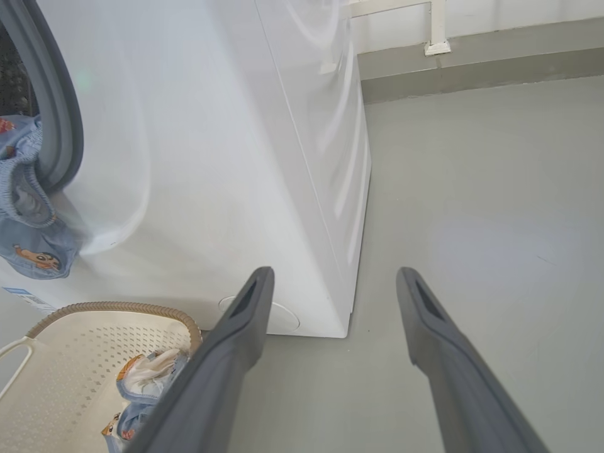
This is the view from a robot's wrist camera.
**Question:** Could you check if the point at [598, 225] is closer to the camera than 1 meter?
a. Yes
b. No
**Answer:** a. Yes

**Question:** Could you check if the point at [241, 25] is closer to the camera than 0.23 meters?
a. No
b. Yes
**Answer:** b. Yes

**Question:** Could you check if the point at [382, 360] is closer to the camera than 0.6 meters?
a. No
b. Yes
**Answer:** b. Yes

**Question:** Could you check if the point at [511, 294] is closer to the camera than 0.2 meters?
a. No
b. Yes
**Answer:** a. No

**Question:** Could you check if the point at [280, 248] is closer to the camera than 0.13 meters?
a. Yes
b. No
**Answer:** b. No

